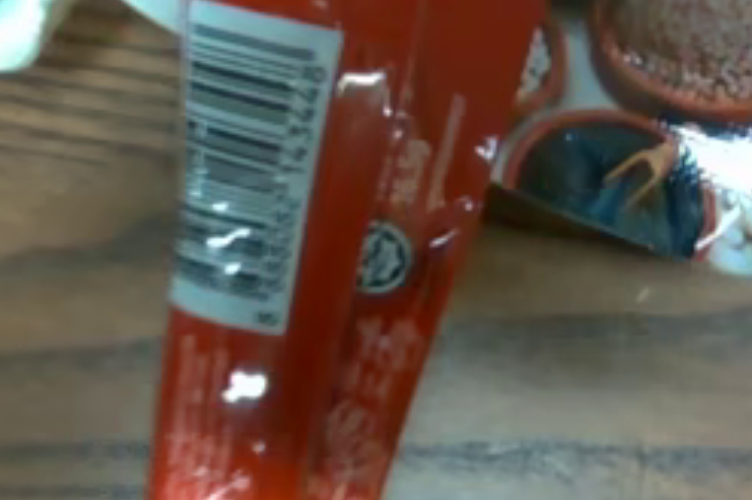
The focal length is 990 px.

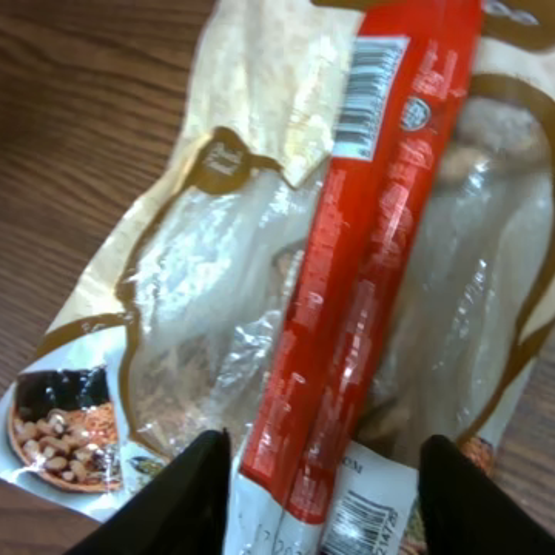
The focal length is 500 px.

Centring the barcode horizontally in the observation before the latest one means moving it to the right.
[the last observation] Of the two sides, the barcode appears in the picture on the right.
